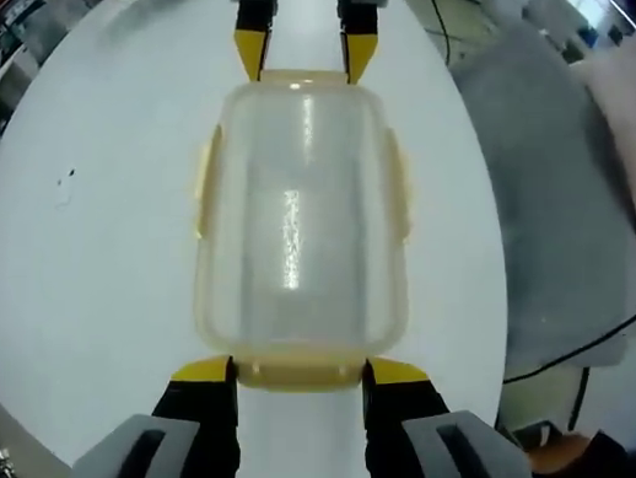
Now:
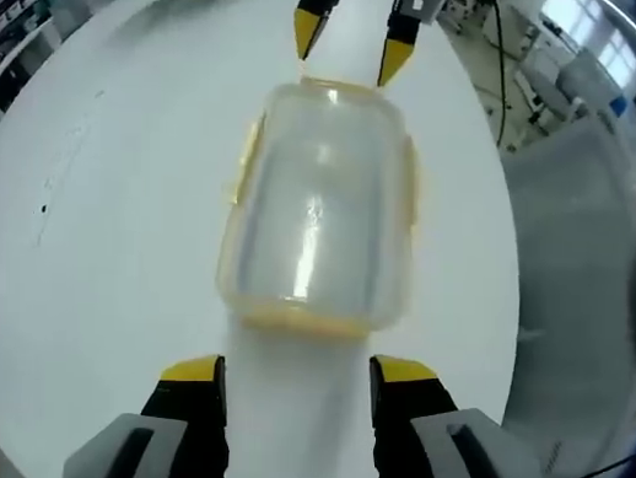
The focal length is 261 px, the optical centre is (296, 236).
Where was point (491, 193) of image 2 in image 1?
[442, 91]
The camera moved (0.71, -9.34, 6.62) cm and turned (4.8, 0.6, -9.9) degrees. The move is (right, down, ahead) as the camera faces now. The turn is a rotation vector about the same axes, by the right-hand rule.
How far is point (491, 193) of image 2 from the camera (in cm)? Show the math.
Same point in image 1: (442, 91)
Lens distortion: too large to triangulate
Estimated depth ≈ 24.2 cm
